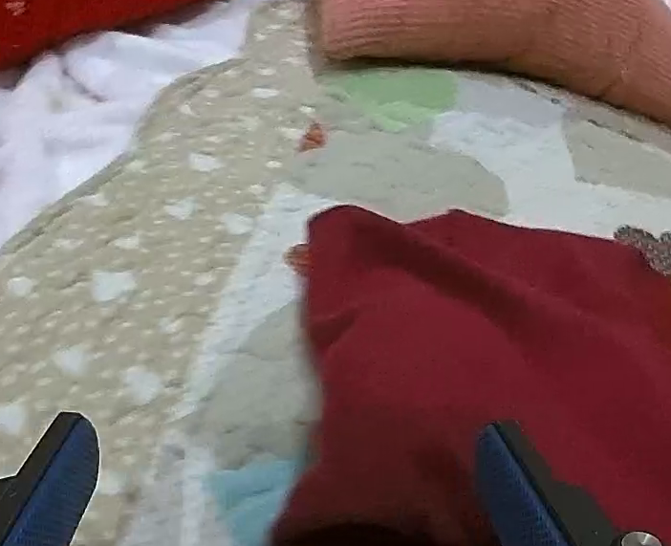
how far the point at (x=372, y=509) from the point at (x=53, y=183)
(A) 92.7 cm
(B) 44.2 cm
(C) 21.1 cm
C
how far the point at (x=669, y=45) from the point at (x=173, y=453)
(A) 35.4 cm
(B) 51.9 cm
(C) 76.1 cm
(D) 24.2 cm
B
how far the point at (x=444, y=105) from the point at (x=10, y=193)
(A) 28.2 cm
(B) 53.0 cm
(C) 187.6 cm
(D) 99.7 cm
A
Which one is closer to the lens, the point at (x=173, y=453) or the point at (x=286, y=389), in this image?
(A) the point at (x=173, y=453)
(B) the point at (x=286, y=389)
A
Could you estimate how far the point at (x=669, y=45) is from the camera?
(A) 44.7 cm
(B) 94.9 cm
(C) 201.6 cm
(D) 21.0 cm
A
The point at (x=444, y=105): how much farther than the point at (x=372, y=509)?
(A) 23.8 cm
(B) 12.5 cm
A
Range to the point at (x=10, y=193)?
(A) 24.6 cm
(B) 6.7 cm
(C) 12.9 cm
A
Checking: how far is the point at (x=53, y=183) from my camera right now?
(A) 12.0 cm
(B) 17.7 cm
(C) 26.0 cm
C
